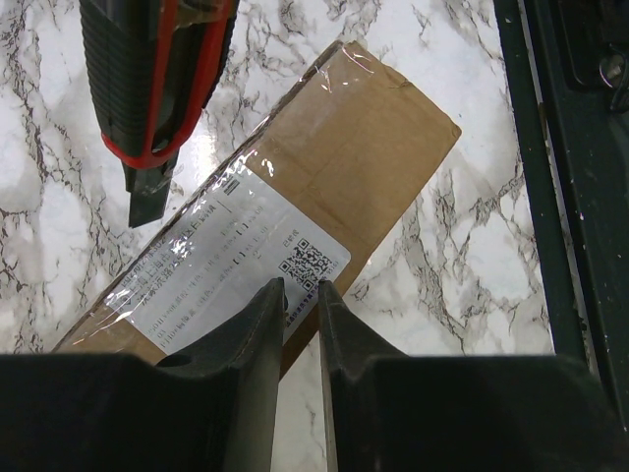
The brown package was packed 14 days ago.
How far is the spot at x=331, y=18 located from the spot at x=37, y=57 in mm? 188 mm
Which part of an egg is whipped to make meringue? the egg white
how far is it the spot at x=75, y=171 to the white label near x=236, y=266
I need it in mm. 139 mm
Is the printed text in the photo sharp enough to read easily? No, the small print is too blurry to read easily.
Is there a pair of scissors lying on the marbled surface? no
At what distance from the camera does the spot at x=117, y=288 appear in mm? 143 mm
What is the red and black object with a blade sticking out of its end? a utility knife
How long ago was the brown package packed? 14 days ago
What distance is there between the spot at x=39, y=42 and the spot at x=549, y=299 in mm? 361 mm
